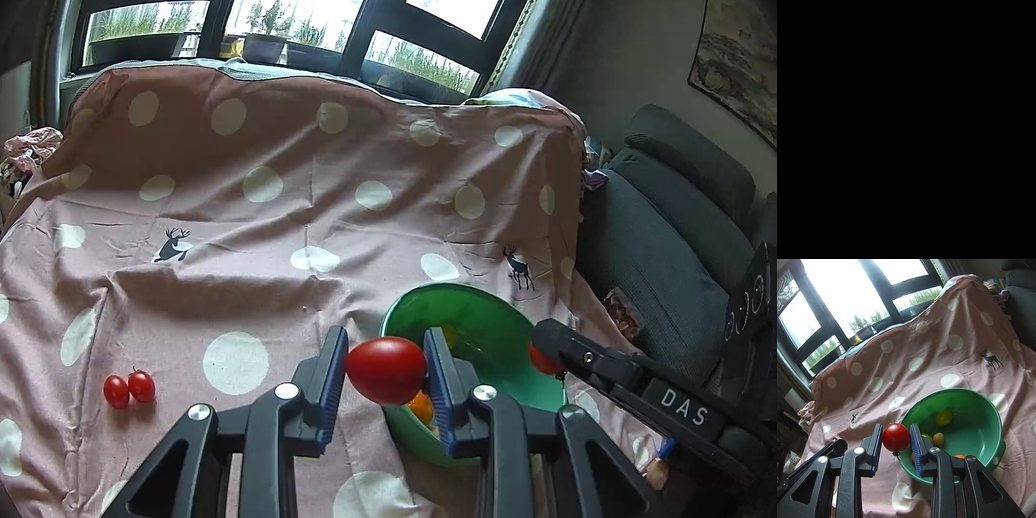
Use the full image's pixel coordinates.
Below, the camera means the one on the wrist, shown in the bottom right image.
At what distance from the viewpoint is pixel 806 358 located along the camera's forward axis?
1.023 meters

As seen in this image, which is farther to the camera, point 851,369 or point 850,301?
point 850,301

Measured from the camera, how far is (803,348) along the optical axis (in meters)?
0.951

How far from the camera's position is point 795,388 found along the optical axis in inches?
35.22

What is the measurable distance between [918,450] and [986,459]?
0.163 metres

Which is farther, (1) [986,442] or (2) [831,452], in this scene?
(1) [986,442]

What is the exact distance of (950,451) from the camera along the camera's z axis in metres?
0.227

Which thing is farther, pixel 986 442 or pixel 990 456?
pixel 986 442

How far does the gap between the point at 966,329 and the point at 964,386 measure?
0.257 metres

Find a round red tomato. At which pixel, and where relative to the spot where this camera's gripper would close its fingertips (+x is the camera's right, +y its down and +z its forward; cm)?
(896, 437), offset (0.0, 0.0, -2.3)

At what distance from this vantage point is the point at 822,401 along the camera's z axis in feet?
2.051

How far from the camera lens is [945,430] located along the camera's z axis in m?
0.271

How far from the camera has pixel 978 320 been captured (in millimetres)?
379

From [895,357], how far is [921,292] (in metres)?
1.018

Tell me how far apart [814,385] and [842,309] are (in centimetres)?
86.3

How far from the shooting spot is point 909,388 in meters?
0.458

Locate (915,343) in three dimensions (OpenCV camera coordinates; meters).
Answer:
(0.042, -0.206, 0.540)

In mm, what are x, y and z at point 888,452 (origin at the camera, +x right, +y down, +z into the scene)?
(-44, 163, 279)
